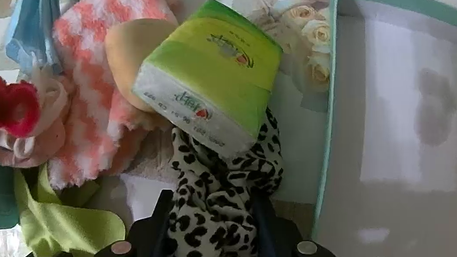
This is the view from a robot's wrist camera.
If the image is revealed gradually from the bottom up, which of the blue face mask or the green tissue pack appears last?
the blue face mask

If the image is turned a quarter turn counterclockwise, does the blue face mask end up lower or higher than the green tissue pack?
lower

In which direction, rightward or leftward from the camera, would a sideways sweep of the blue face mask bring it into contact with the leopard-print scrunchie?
rightward

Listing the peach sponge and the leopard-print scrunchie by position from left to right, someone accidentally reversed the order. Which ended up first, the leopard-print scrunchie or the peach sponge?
the leopard-print scrunchie

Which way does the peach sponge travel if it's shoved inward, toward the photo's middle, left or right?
right

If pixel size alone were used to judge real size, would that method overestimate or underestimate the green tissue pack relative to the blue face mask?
overestimate

